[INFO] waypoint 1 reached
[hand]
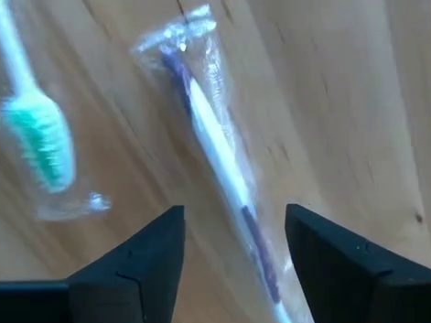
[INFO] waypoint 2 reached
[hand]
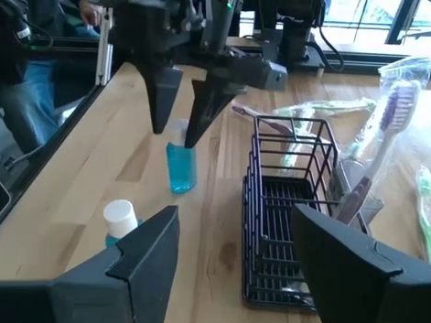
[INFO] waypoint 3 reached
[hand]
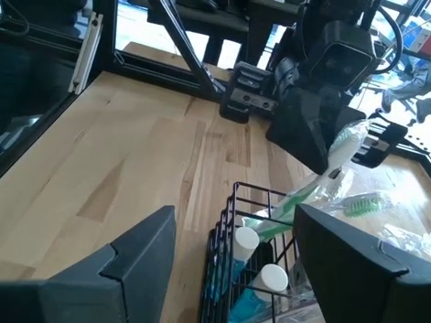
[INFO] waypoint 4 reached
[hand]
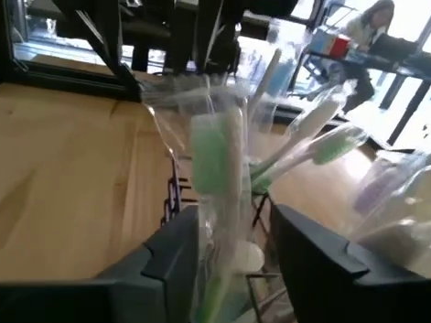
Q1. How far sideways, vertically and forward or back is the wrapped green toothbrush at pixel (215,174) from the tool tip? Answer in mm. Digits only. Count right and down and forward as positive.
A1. [-9, -16, +1]

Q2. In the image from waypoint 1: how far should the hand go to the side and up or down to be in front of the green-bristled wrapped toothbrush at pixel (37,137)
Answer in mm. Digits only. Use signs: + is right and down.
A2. [-65, -31]

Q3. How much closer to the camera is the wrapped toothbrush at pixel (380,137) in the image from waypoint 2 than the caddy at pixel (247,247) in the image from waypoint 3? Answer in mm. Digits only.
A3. 74

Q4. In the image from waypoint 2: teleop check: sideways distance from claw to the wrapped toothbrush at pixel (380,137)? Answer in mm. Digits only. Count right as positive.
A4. +88

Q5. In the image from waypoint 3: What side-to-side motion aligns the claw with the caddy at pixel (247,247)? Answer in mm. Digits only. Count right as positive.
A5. +19

